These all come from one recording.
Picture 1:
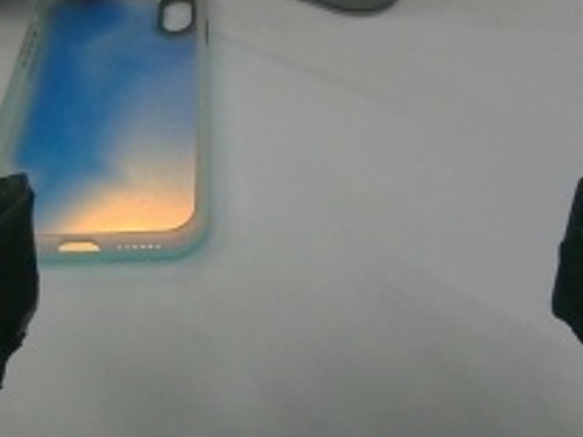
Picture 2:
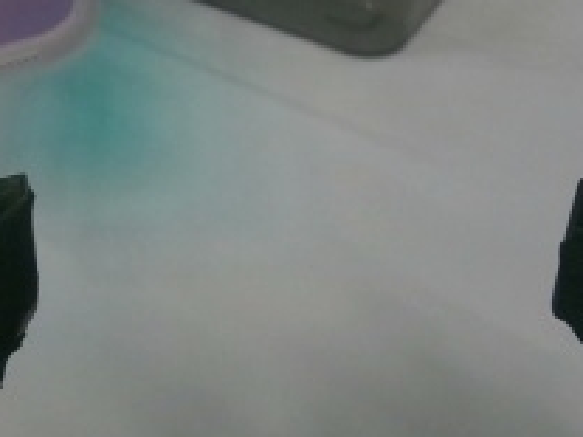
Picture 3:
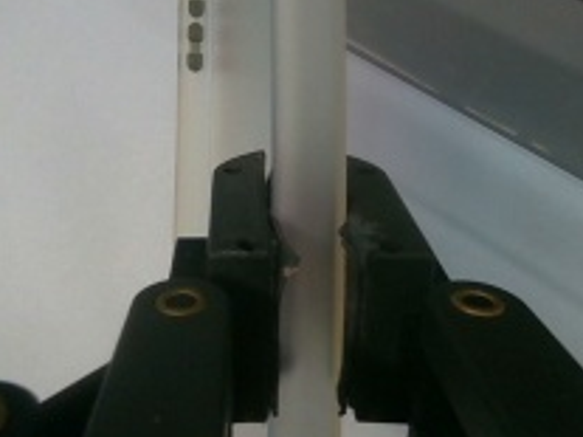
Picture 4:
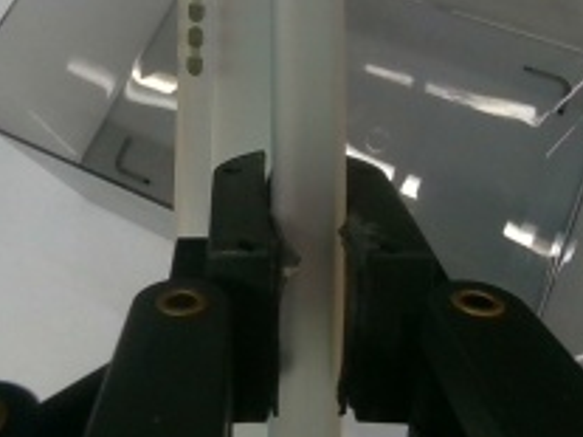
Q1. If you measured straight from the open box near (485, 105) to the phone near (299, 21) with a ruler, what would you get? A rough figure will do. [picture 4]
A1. 24 centimeters.

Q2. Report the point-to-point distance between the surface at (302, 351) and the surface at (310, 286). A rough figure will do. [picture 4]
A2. 1 centimeter.

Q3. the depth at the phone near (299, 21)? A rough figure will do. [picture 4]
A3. 8 centimeters.

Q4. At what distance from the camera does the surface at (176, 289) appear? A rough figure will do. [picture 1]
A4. 18 centimeters.

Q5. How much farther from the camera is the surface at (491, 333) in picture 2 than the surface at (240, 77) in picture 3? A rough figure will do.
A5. 5 centimeters.

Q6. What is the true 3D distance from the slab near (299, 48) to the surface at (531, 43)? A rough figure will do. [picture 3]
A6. 21 centimeters.

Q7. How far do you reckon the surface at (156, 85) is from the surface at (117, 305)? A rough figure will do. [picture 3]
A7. 10 centimeters.

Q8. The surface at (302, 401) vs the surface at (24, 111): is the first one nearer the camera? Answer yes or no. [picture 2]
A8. Yes.

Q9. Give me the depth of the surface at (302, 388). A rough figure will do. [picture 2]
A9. 18 centimeters.

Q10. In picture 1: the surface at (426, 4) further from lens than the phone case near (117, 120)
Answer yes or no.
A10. Yes.

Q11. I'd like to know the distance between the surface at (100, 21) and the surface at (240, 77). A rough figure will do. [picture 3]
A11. 19 centimeters.

